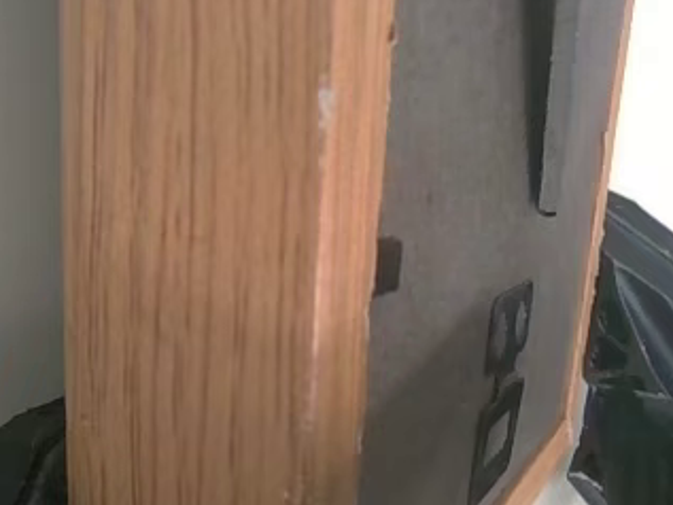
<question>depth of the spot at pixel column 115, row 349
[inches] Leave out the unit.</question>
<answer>3</answer>
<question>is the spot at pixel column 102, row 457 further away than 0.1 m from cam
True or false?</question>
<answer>False</answer>
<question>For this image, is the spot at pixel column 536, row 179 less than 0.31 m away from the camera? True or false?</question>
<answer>True</answer>
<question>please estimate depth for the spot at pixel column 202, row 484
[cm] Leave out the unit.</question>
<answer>7</answer>
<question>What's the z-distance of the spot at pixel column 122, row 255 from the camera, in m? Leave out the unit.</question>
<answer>0.07</answer>
